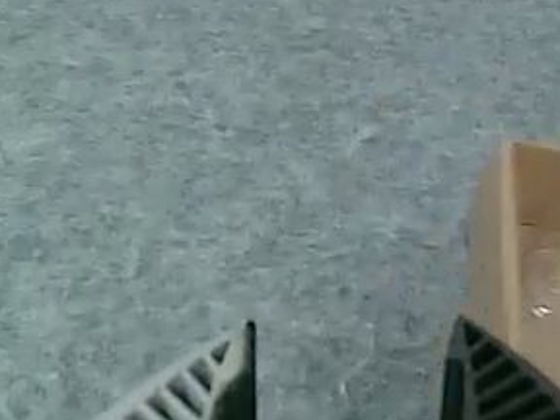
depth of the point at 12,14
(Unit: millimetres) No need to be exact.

490

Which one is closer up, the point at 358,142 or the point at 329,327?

point at 329,327

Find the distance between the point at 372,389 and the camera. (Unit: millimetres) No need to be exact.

356

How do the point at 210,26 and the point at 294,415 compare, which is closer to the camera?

point at 294,415

